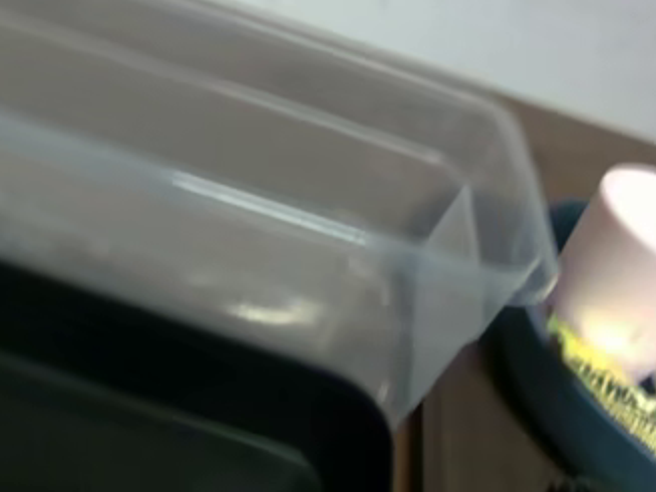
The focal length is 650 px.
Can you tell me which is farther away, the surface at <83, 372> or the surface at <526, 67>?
The surface at <526, 67>.
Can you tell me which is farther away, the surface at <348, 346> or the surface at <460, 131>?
The surface at <460, 131>.
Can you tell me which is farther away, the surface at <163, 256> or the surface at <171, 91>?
The surface at <171, 91>.
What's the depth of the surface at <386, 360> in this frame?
23.1 centimetres.
